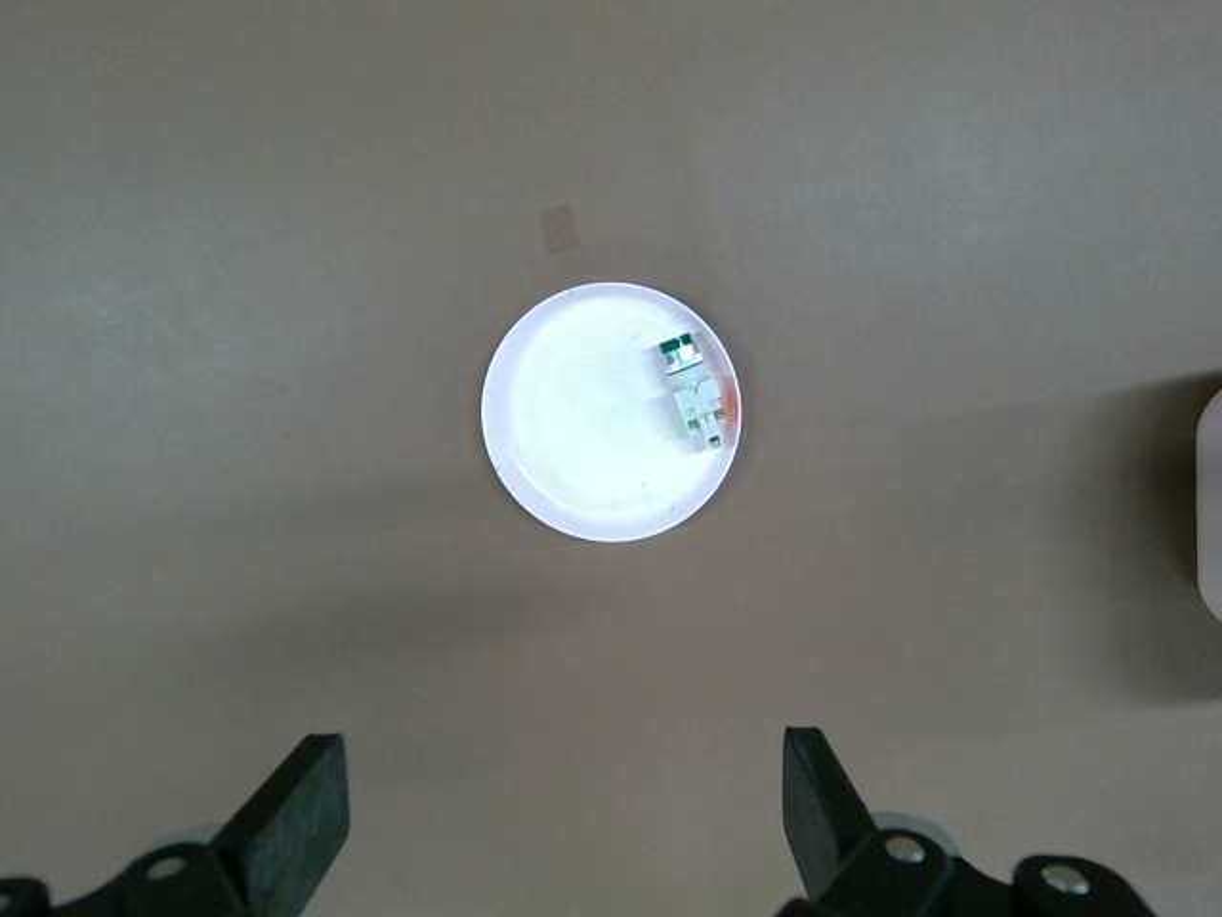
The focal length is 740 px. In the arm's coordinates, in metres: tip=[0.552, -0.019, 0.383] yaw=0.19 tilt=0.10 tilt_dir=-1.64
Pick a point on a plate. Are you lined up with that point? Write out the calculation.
Plate: pixel (587, 440)
Where the gripper would land: (617, 451)
Error right in the picture ≈ -0.022 m
Error up in the picture ≈ 0.008 m
Picture right, in the arm's axes = (cos(yaw), sin(yaw)) = (cos(0.19), sin(0.19)) = (0.982, 0.189)
Picture up, in the arm's axes = (-sin(yaw), cos(yaw)) = (-0.189, 0.982)
Move = error right * picture right + error up * picture up = -0.022 * (0.982, 0.189) + 0.008 * (-0.189, 0.982) = (-0.023, 0.004) m
Target = tip + move = (0.552, -0.019) + (-0.023, 0.004) = (0.529, -0.015) m
Distance to move = sqrt((-0.023)^2 + 0.004^2) = 0.023 m
Lined up (within 0.02 m)? 0.023 >= 0.02, so no
